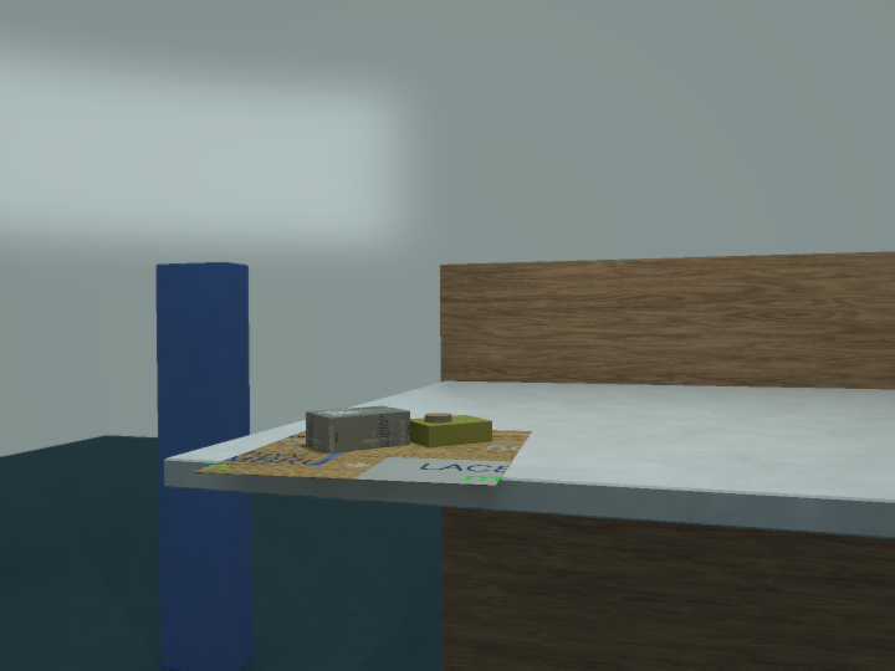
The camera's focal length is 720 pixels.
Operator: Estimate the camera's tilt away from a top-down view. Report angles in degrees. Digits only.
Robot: 89
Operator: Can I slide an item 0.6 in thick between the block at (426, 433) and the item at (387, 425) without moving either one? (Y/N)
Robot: N.
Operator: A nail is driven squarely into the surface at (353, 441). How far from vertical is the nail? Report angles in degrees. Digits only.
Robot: 90
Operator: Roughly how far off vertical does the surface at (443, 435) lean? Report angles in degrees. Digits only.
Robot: 0
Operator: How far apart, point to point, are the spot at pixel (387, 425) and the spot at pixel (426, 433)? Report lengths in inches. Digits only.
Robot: 1.7
